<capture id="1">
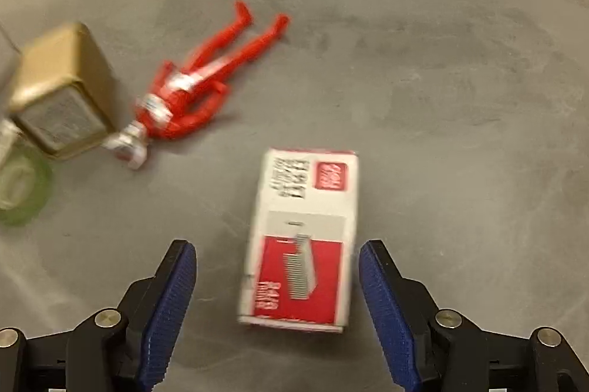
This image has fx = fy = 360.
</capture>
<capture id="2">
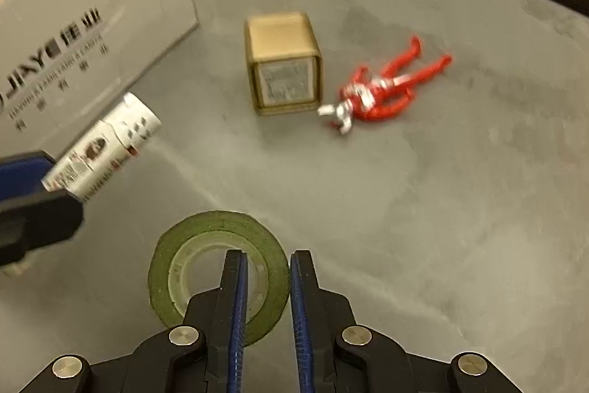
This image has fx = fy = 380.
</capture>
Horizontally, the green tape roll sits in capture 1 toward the left.
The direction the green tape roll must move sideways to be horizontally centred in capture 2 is right.
